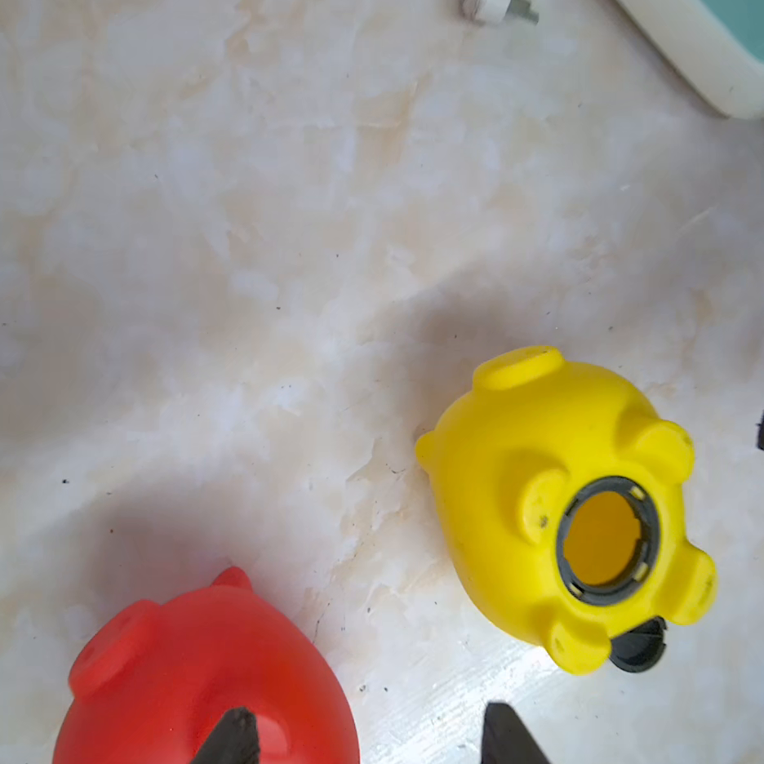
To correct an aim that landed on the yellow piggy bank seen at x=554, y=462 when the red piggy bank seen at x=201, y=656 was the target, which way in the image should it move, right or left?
left
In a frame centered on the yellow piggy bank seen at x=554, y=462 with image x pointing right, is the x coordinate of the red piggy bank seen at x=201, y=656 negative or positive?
negative
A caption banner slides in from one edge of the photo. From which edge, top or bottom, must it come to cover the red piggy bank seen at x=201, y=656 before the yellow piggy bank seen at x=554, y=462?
bottom
